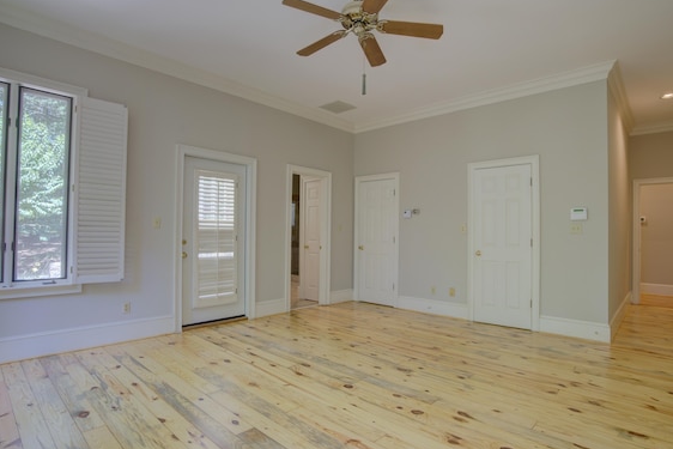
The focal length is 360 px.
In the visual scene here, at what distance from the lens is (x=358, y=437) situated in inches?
83.7

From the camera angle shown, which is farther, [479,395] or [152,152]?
[152,152]

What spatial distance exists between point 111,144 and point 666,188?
9735 millimetres

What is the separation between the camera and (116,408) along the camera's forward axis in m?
2.42

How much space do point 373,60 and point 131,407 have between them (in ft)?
10.9

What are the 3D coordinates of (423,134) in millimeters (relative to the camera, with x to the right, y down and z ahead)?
(1350, -1396, 5675)

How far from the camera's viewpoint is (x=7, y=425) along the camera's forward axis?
2.20 metres

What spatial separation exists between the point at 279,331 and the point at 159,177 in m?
2.27

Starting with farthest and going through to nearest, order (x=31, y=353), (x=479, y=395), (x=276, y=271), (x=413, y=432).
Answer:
(x=276, y=271) > (x=31, y=353) > (x=479, y=395) > (x=413, y=432)

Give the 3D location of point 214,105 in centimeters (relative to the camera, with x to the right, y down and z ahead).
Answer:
(-155, -151, 465)

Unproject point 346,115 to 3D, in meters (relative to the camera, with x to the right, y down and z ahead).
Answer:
(0.16, -1.79, 6.01)

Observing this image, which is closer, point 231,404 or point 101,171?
point 231,404

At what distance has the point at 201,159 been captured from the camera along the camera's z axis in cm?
457

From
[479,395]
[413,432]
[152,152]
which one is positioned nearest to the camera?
[413,432]

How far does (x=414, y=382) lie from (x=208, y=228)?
121 inches

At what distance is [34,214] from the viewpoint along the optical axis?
336 centimetres

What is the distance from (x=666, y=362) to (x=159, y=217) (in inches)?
212

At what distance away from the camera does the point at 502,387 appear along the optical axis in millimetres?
2850

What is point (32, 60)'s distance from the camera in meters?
3.37

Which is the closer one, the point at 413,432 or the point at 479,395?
the point at 413,432

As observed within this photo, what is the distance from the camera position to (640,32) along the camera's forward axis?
3.47 meters

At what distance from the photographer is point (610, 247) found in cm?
416

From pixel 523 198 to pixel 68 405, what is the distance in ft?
16.5
